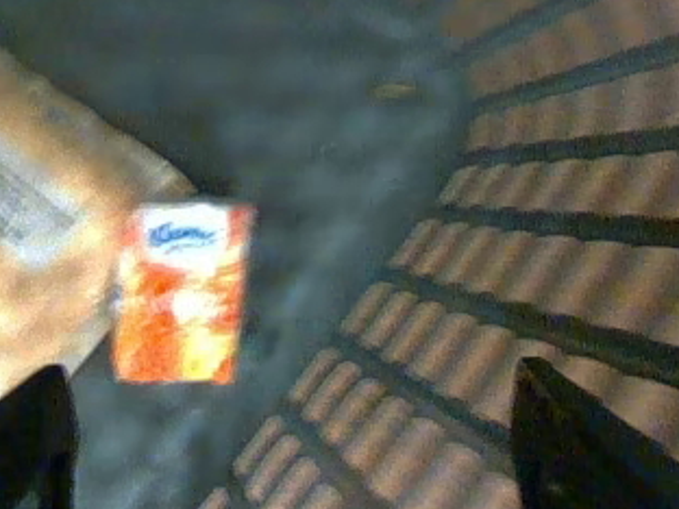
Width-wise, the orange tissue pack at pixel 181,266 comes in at 1.9 inches.
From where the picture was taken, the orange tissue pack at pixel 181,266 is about 11.1 inches away.
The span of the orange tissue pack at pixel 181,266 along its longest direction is 3.0 inches.
